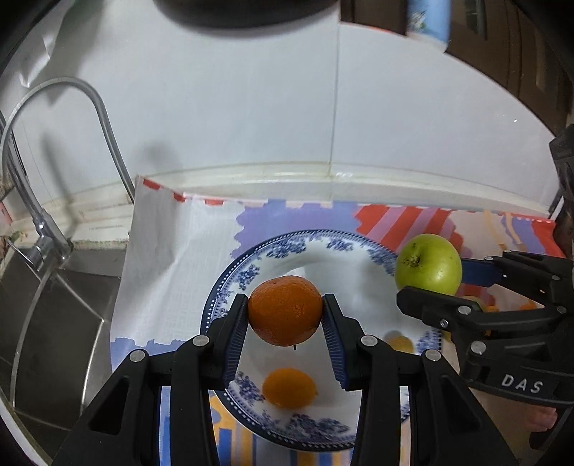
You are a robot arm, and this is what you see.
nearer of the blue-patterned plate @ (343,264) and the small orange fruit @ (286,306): the small orange fruit
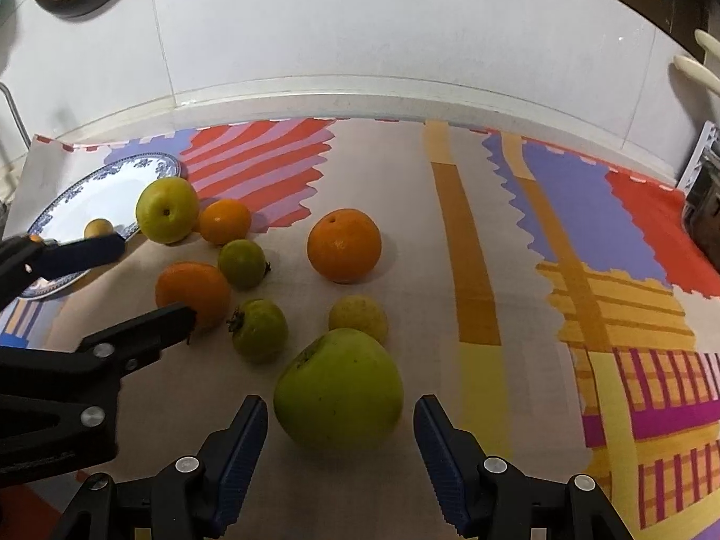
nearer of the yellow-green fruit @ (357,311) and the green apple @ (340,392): the green apple
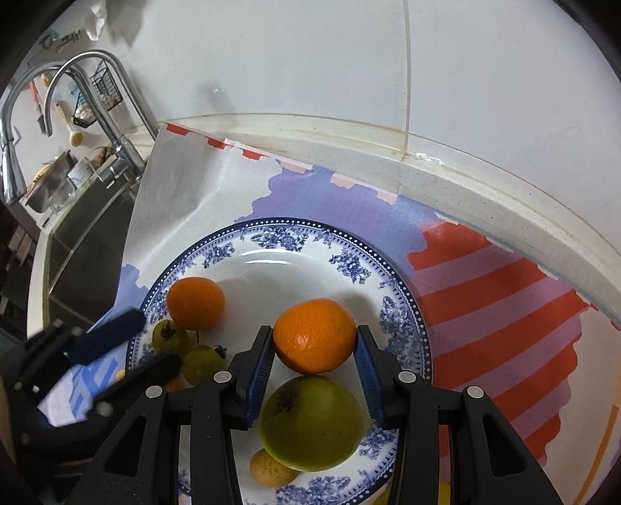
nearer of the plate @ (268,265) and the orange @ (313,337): the orange
